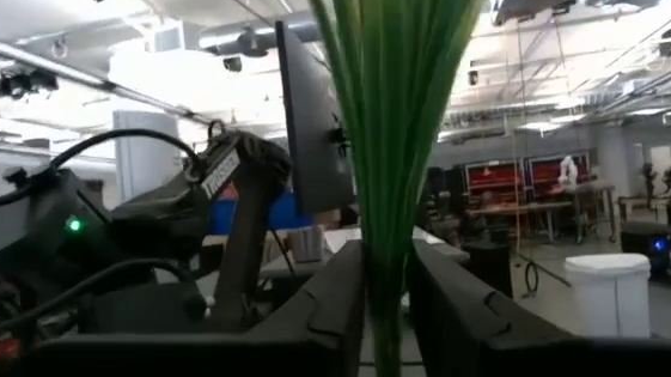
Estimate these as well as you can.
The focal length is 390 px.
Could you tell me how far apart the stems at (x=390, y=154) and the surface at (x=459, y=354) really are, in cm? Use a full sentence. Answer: The vector from the stems at (x=390, y=154) to the surface at (x=459, y=354) has a length of 4cm.
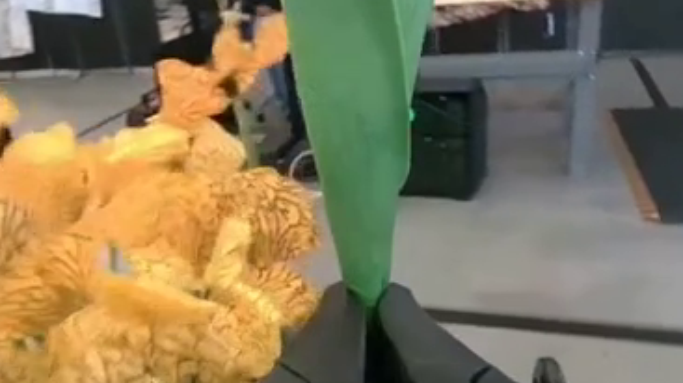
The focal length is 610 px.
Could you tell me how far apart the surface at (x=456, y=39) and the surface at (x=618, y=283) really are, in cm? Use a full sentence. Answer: The vector from the surface at (x=456, y=39) to the surface at (x=618, y=283) has a length of 144cm.
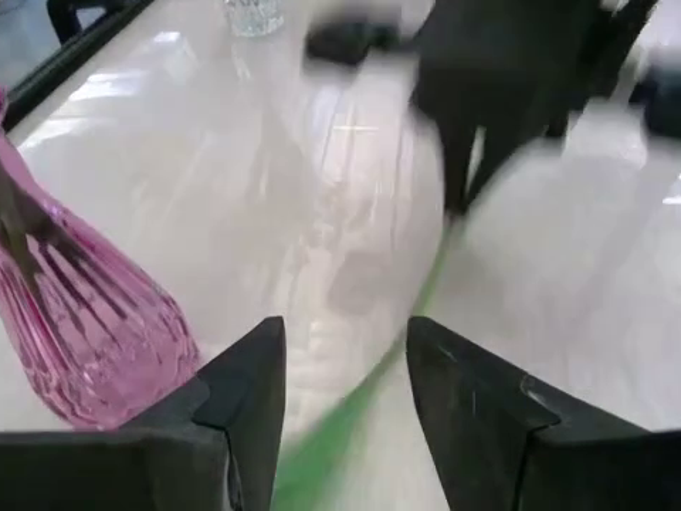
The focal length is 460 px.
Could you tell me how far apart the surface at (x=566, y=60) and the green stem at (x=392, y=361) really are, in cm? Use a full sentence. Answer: The vector from the surface at (x=566, y=60) to the green stem at (x=392, y=361) has a length of 14cm.
